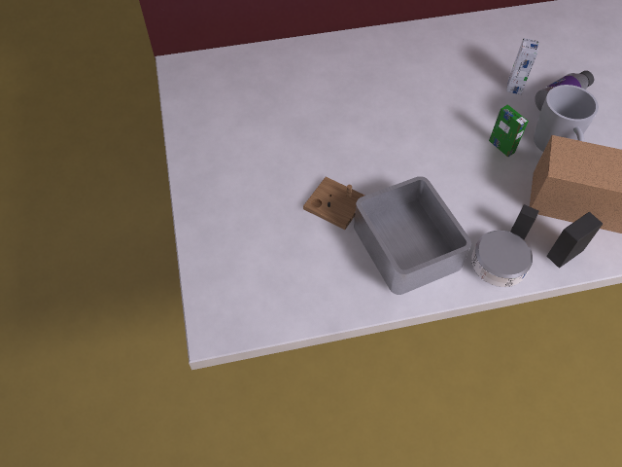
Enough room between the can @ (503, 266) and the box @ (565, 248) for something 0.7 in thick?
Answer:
Yes
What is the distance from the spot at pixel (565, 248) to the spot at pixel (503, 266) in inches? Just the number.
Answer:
3.8
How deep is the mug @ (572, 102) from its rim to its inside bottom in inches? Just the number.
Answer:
3.6
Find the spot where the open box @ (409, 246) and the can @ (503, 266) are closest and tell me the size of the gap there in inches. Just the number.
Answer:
0.5
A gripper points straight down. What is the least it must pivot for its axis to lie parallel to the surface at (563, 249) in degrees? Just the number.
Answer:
0
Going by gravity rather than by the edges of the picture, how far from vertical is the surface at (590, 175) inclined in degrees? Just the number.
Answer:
90
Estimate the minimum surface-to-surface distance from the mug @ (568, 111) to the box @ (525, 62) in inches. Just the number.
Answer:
3.1
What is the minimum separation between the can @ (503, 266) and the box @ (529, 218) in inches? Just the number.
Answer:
0.5
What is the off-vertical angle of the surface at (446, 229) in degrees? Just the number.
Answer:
0
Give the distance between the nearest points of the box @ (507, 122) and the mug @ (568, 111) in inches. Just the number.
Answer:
1.5
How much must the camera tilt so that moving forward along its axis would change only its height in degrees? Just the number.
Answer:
33
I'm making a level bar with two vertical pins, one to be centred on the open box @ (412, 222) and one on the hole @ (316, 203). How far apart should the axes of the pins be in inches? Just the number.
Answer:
6.3
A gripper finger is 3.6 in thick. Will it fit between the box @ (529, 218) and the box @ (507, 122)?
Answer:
Yes
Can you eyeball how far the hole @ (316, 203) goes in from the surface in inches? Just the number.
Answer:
0.3
